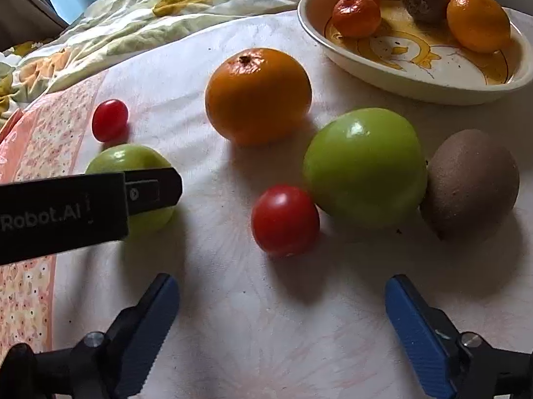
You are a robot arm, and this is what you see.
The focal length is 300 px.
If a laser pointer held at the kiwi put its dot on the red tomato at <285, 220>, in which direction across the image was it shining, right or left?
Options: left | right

left

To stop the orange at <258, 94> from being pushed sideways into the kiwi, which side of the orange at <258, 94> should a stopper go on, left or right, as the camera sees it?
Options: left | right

right

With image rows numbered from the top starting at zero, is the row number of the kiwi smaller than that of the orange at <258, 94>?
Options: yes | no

no

